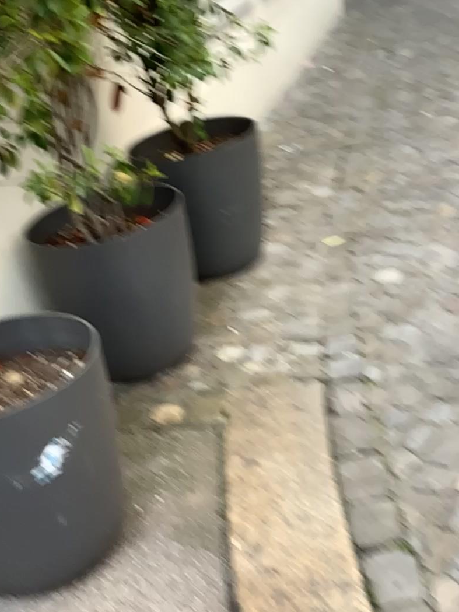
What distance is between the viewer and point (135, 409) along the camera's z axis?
2902 mm

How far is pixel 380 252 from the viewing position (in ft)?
12.2

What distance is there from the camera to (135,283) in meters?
2.94

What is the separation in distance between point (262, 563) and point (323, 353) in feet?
3.35

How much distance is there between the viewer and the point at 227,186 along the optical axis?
3.65 m

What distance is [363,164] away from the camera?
4.78 m

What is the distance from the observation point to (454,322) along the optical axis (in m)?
3.04

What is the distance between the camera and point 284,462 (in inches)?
100

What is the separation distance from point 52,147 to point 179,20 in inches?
21.2

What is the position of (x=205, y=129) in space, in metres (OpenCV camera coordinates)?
(-0.09, -0.67, 3.60)

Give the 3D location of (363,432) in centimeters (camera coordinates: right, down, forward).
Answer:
(37, 35, 261)

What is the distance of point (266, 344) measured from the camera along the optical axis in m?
3.20

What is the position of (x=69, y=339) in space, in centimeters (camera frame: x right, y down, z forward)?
(-40, 9, 233)

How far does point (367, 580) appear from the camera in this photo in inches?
81.9
